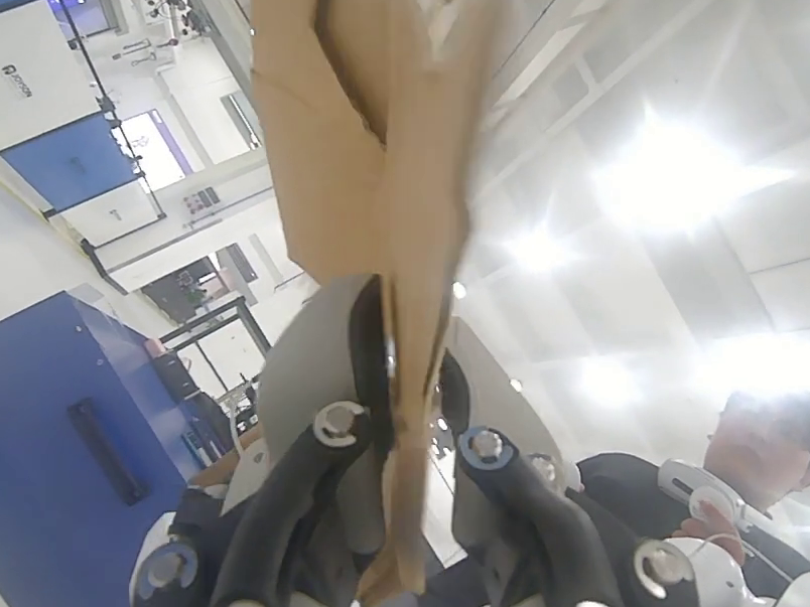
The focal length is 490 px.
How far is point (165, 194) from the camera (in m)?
5.79
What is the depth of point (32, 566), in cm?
49.2
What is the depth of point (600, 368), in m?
5.58
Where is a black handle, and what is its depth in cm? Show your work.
Location: (127, 485)
Edges: (75, 402), (139, 500)
Size in the image = sqrt((139 - 75)**2 + (500 - 402)**2) = 117 px
Physical size ~ 13.8 cm
Depth = focal length * physical size / size in the image = 490 * 13.8 / 117 = 57.8 cm
